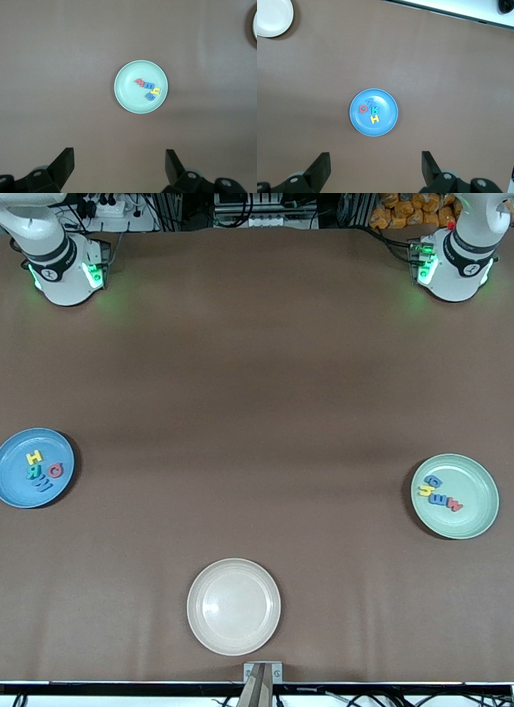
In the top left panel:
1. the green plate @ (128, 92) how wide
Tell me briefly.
The green plate @ (128, 92) has a width of 0.201 m.
